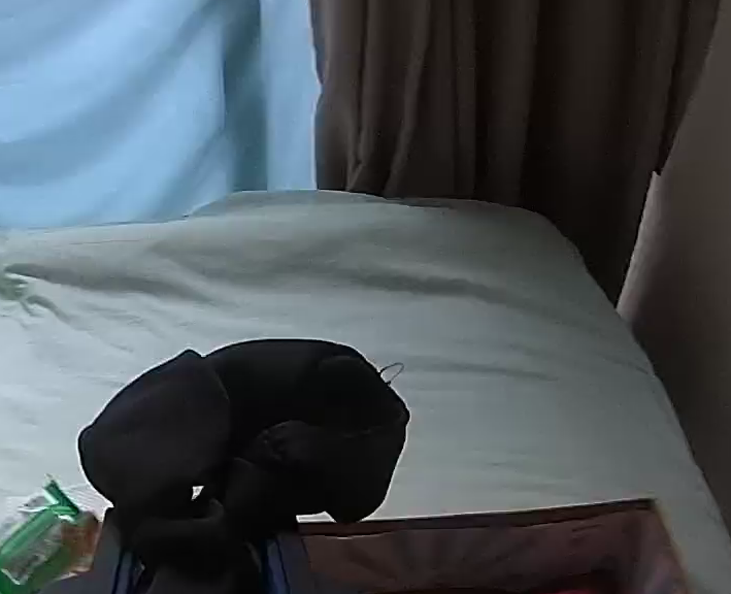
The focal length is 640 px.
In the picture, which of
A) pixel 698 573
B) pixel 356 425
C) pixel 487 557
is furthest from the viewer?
pixel 698 573

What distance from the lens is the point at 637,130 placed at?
2.906 feet

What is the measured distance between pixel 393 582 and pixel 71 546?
0.262m

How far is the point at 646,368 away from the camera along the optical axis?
68.6 cm

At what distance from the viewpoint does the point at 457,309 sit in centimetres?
74.3

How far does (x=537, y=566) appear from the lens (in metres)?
0.447

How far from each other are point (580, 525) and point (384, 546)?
0.489ft

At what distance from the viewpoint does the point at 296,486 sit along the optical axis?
0.355 ft

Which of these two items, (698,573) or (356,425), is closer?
(356,425)

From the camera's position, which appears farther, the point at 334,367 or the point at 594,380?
the point at 594,380

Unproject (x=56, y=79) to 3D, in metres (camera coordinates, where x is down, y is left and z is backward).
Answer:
(-0.385, 0.498, -0.942)

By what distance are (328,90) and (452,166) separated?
0.707 ft

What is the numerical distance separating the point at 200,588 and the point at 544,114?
0.963 m

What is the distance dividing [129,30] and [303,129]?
34.2 cm

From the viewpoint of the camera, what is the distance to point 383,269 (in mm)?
773

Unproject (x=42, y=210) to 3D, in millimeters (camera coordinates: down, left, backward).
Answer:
(-174, 591, -1071)

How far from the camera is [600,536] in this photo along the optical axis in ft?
1.448

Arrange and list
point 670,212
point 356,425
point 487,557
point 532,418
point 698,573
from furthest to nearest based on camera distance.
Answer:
point 670,212, point 532,418, point 698,573, point 487,557, point 356,425

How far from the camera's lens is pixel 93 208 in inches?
42.97

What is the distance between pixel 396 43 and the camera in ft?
2.568

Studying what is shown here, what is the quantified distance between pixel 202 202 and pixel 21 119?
0.366 m

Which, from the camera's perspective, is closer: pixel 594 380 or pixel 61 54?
pixel 594 380

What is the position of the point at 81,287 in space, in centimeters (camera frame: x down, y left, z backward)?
(-1.7, 34.7, -73.0)
